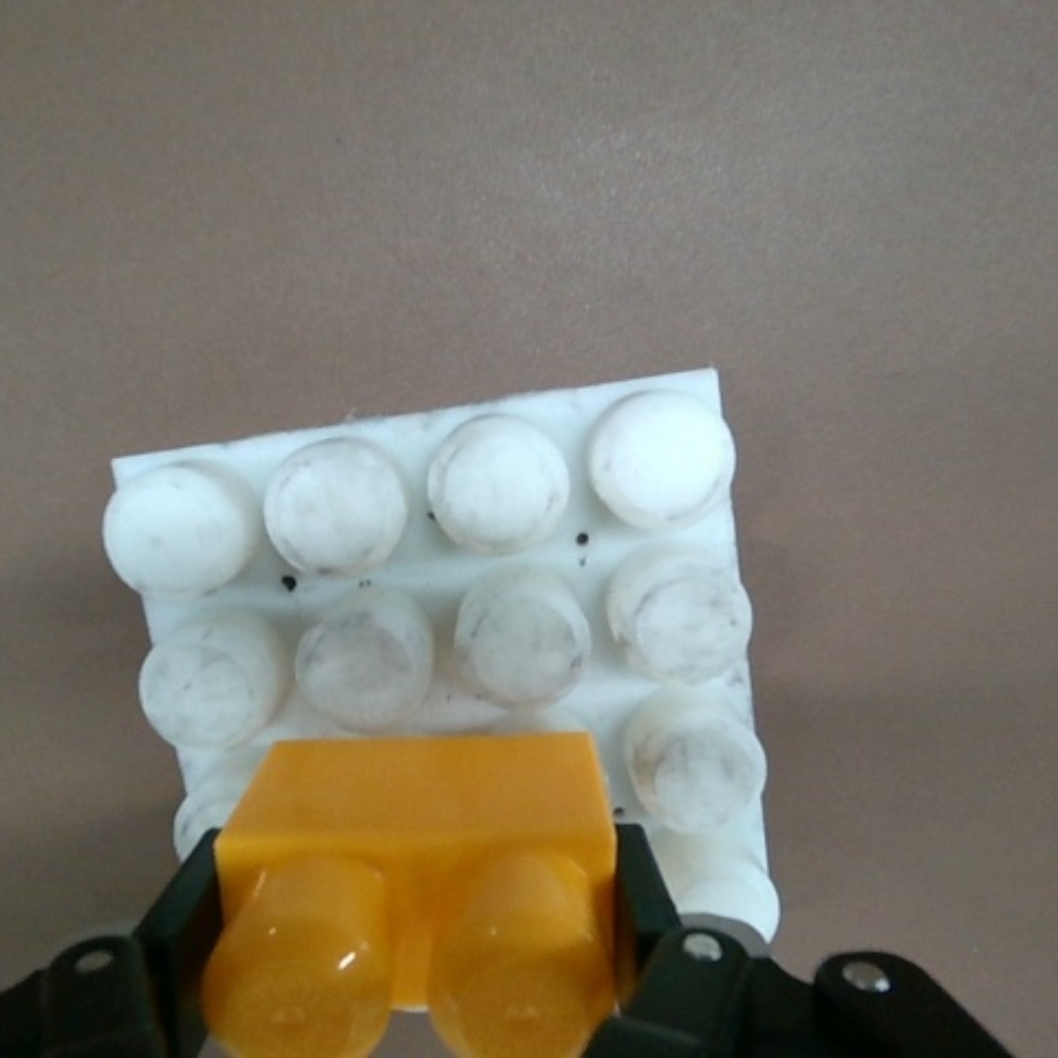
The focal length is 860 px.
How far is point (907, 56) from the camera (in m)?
0.167
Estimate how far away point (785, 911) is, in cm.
20.0
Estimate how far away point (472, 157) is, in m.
0.171
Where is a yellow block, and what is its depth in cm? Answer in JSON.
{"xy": [402, 871], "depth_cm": 12.9}
